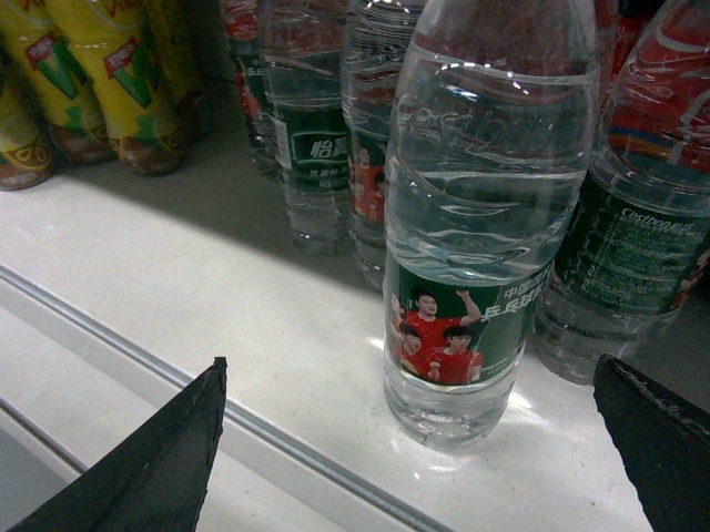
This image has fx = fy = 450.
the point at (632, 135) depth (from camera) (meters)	0.170
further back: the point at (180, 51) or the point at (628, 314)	point at (180, 51)
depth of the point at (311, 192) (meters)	0.293
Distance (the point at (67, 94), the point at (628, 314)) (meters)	0.478
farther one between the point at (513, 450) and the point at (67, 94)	point at (67, 94)
